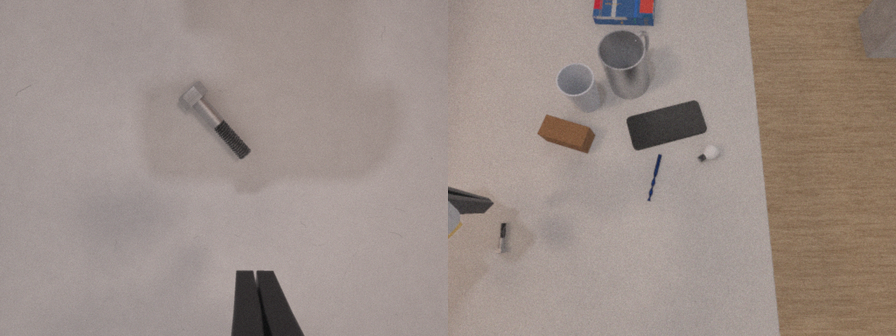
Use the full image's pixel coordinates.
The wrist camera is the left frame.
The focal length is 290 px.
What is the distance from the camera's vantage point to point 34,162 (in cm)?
19.4

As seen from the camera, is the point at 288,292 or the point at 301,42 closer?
the point at 301,42

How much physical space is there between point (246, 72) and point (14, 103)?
0.149 meters

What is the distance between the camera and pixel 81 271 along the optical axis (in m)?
0.218

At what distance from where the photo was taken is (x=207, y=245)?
0.704ft

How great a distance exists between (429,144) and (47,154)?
25.9 centimetres

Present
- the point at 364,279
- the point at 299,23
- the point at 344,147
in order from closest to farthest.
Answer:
the point at 299,23 → the point at 344,147 → the point at 364,279

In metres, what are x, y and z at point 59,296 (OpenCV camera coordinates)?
(-0.129, 0.100, 0.224)

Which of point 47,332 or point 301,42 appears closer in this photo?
point 301,42

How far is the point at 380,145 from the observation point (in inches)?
7.71

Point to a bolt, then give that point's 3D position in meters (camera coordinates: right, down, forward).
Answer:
(213, 118), at (-0.006, -0.030, 0.176)

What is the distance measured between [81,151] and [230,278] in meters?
0.143

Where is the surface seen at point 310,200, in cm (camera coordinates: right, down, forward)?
(6.2, 2.3, 20.6)

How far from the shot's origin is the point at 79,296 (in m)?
0.225

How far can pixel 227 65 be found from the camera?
0.589 ft

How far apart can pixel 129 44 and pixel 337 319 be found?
258 mm

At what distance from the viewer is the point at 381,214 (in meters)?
0.211

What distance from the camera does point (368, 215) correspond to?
0.691 ft
